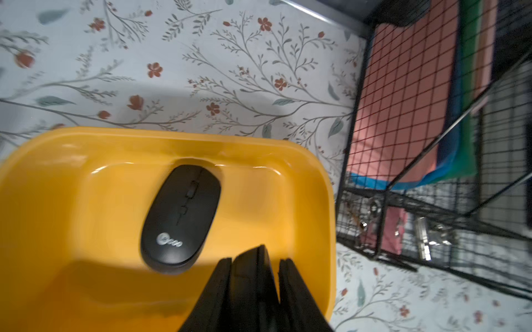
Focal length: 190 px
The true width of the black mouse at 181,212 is 0.056 m.
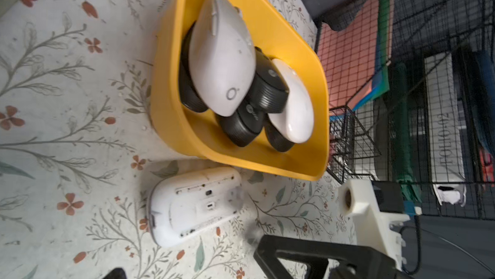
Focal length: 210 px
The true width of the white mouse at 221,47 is 0.060 m.
